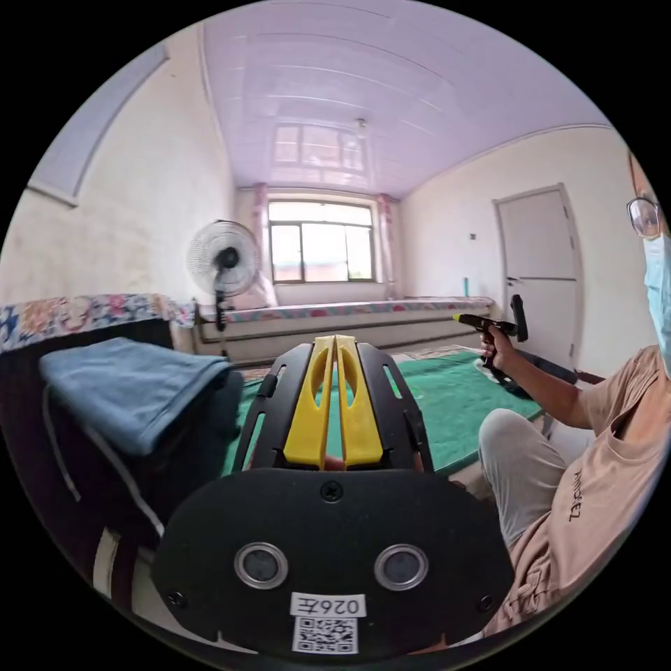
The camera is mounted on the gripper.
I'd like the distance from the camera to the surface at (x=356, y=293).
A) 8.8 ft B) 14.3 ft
B
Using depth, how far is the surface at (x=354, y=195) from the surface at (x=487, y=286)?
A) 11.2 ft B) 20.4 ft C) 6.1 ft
A
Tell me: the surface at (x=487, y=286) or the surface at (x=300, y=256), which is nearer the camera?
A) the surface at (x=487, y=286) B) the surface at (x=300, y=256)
A
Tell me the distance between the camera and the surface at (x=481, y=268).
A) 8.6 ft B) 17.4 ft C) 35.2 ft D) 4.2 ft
A
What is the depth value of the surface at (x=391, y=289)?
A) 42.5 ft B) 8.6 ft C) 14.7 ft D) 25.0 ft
C
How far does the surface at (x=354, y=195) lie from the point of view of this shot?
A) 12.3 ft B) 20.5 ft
A
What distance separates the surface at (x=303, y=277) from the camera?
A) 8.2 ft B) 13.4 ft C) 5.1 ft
B
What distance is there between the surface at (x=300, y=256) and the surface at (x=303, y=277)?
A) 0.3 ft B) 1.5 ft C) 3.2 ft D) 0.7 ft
B
